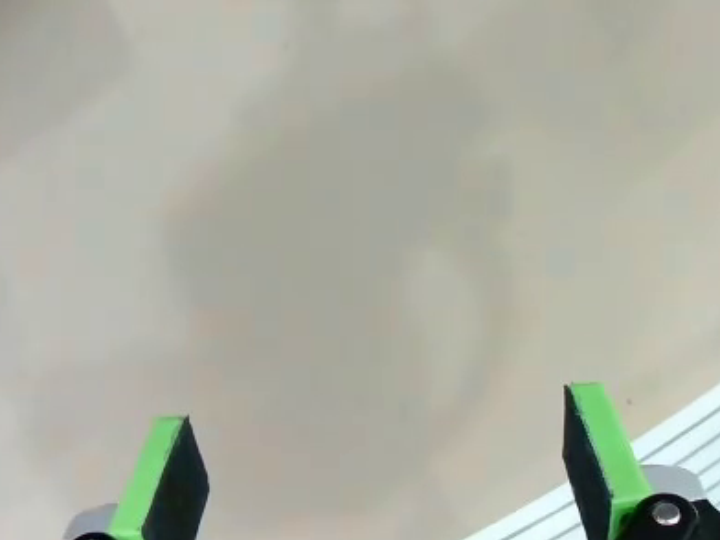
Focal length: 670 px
the spot at pixel [241, 476] observed depth	13.9 inches
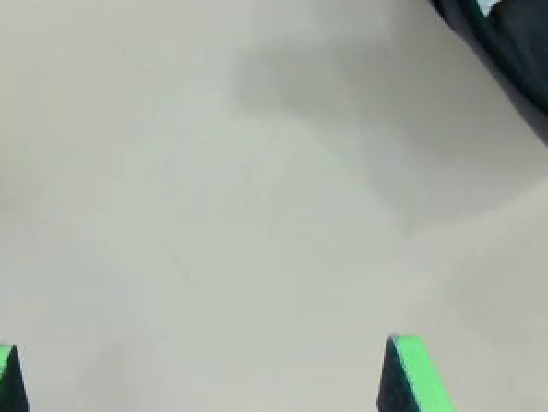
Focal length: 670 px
the spot at pixel [179, 156] observed depth	12.8 inches
